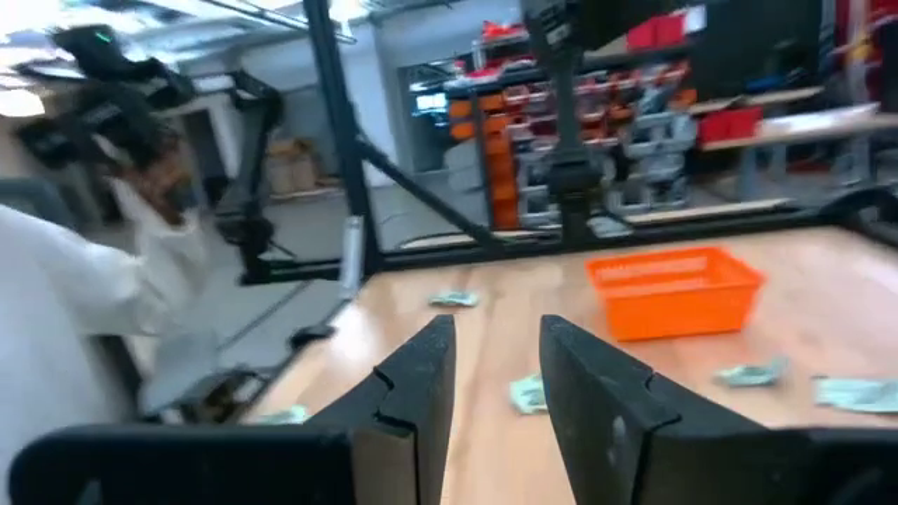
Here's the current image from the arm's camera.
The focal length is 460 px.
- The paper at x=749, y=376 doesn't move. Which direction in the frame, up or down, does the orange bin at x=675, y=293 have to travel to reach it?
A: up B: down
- B
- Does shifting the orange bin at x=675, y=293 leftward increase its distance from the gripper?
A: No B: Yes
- A
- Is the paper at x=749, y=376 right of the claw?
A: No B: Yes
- B
